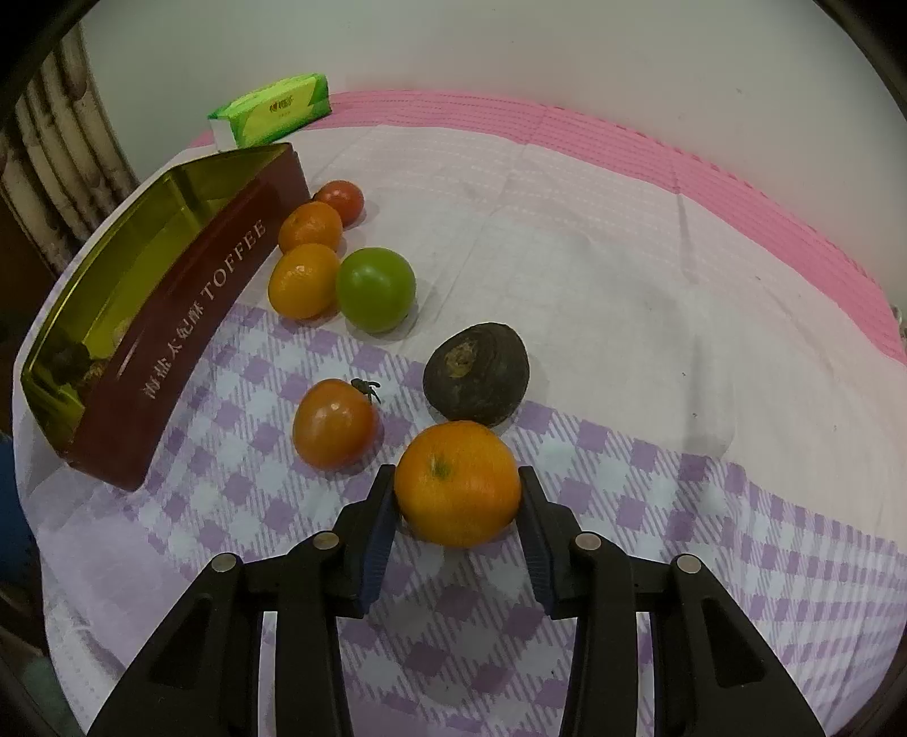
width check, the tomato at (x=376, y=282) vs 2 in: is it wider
no
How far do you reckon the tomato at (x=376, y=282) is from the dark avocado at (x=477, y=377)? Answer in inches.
I get 2.3 in.
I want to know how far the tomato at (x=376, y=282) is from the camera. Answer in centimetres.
The depth is 13.5 cm.
